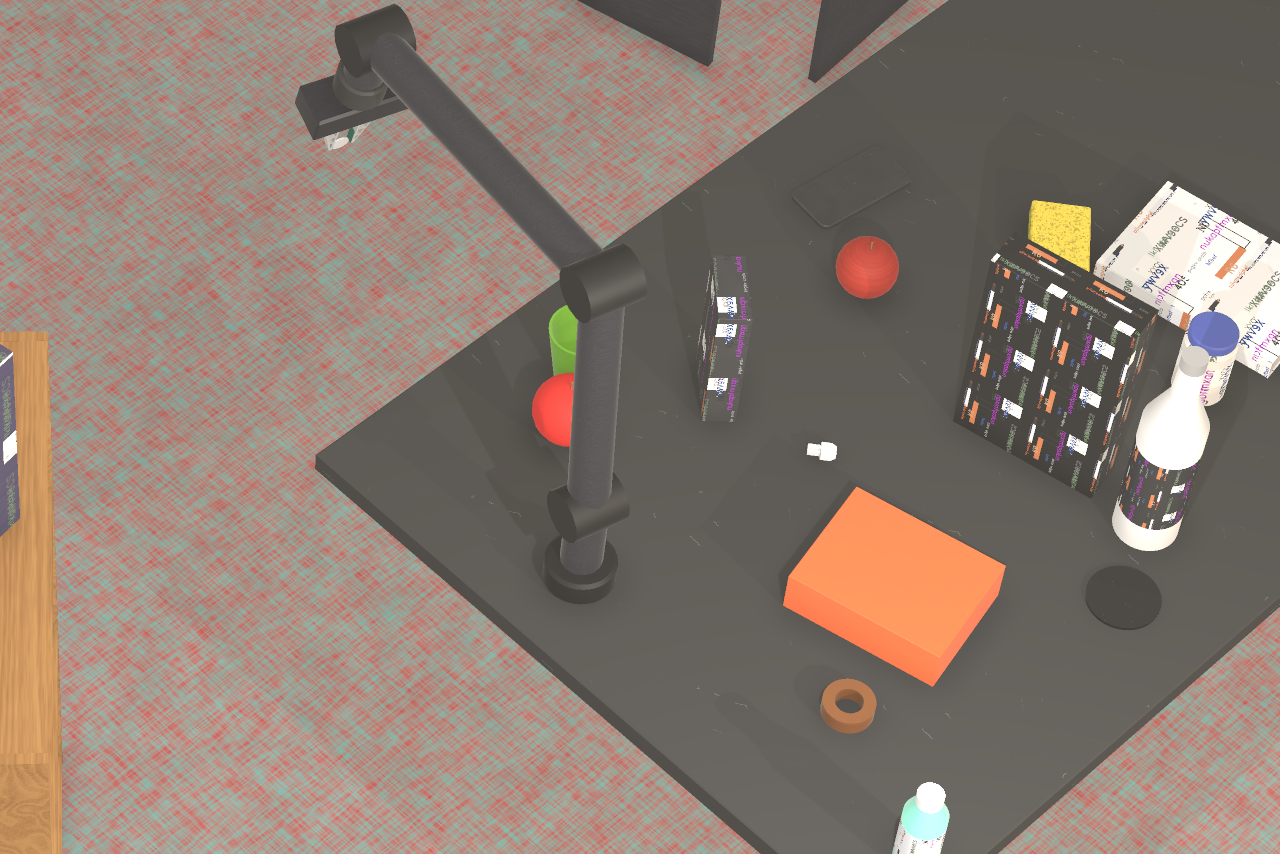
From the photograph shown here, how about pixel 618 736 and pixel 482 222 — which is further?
pixel 482 222

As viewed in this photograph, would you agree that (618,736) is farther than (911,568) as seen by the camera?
Yes

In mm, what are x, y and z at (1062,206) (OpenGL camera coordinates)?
(503, 263, -5054)

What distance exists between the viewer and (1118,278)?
500.3 centimetres

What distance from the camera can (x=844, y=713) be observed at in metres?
4.585

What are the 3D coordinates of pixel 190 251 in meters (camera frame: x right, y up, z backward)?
(-0.648, 0.253, -6.116)

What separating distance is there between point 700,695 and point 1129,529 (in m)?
0.540

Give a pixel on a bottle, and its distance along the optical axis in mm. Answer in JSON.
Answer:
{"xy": [923, 822], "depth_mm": 4413}

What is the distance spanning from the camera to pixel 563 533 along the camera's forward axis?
180.70 inches

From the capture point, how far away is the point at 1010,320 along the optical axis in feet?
15.413

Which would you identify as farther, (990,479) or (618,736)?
(618,736)

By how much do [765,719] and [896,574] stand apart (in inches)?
8.77

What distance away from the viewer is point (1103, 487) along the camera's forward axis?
483.4 centimetres

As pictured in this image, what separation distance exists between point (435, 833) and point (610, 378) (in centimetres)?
129.4

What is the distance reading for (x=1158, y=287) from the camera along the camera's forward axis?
499.2cm

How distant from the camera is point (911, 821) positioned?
4.420 m

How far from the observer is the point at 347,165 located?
624.4 centimetres

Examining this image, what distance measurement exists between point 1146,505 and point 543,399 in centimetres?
68.3
